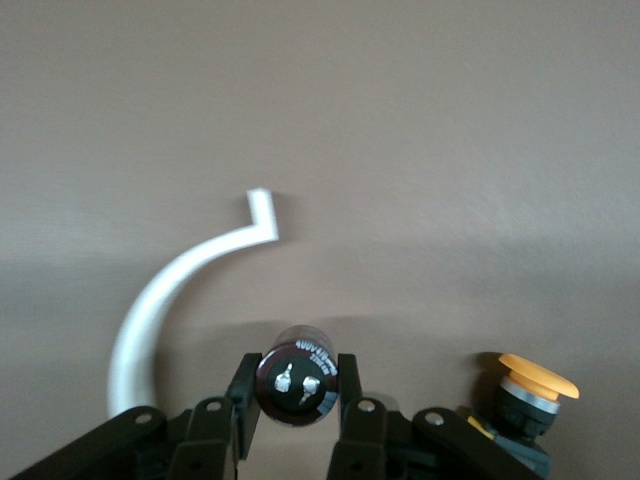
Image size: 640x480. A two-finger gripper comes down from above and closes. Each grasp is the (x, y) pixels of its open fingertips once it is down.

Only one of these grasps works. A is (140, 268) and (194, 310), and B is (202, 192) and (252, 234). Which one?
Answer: A

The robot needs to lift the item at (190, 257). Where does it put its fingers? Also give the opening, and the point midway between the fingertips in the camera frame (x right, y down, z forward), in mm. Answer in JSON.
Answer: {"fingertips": [[147, 261], [201, 301]], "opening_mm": 34, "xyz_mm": [-77, 19, 200]}

